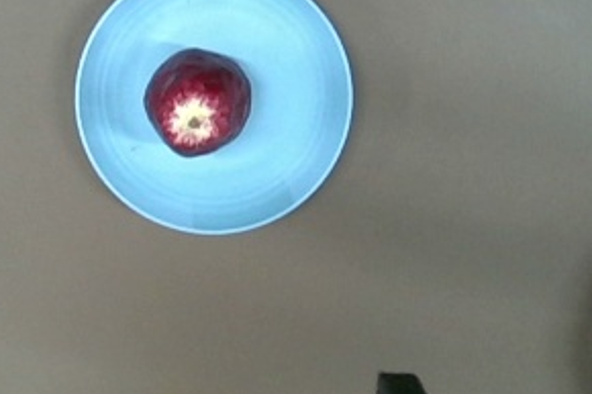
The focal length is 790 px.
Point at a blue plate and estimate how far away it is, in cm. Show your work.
Pixel: (237, 11)
Endpoints: (76, 97), (352, 97)
Size in the image = 352 - 76 = 276 px
True size ≈ 20.1 cm
Depth = focal length * true size / size in the image = 790 * 20.1 / 276 = 57.5 cm
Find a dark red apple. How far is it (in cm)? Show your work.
Pixel: (196, 96)
Endpoints: (172, 55), (226, 144)
Size in the image = sqrt((226 - 172)^2 + (144 - 55)^2) = 104 px
True size ≈ 7.2 cm
Depth = focal length * true size / size in the image = 790 * 7.2 / 104 = 54.7 cm
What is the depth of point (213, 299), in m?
0.628
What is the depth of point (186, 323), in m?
0.633
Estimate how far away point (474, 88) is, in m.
0.593
